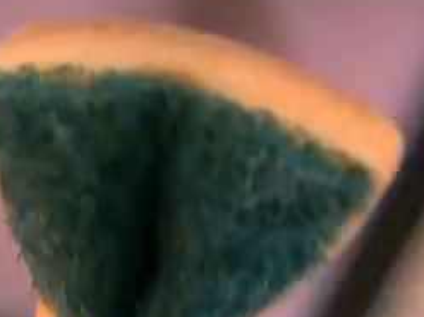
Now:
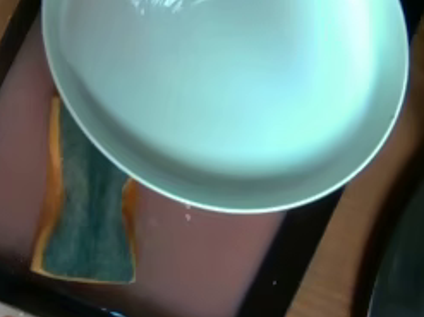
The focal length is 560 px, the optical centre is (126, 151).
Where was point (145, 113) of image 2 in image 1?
hidden
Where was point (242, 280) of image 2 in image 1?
out of view
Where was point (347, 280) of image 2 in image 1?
out of view
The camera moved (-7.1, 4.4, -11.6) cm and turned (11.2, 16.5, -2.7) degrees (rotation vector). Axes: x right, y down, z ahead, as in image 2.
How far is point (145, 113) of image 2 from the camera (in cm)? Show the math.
In image 1: hidden, so can't triangulate
Estimated depth ≈ 28.2 cm
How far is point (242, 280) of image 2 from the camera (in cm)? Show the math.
In image 1: out of view, so can't triangulate
Estimated depth ≈ 32.1 cm
